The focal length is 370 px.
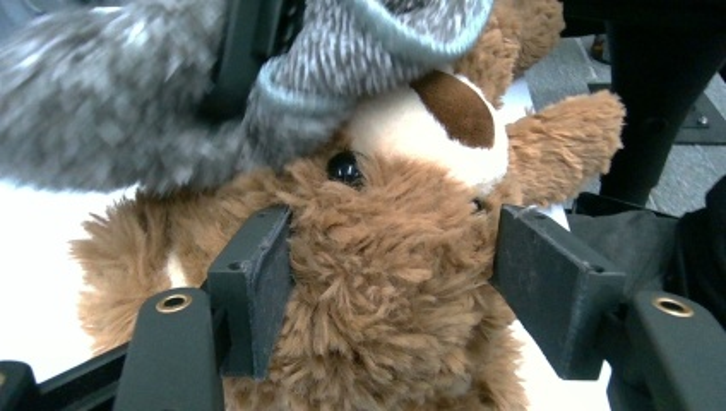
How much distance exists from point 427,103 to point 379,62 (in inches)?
0.90

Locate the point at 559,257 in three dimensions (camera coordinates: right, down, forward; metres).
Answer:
(0.038, 0.010, 0.071)

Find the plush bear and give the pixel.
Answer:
(386, 283)

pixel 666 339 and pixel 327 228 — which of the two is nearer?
pixel 666 339

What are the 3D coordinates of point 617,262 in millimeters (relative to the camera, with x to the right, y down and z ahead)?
(205, 46, 298)

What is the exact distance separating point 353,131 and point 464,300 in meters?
0.057

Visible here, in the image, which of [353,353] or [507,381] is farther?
[507,381]

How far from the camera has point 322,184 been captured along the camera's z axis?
10.4 centimetres

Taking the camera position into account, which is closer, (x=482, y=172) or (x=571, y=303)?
(x=571, y=303)

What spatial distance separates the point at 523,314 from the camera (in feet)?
0.273

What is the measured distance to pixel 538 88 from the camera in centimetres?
131.2

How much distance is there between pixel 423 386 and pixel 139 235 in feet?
0.305

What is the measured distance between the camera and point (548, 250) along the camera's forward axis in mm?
75

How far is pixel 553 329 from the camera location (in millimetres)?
72

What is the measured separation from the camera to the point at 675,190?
3.254 ft

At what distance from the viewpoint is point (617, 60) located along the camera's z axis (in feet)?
1.144

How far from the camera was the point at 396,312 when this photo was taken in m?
0.100

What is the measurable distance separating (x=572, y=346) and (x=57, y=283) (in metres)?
0.254
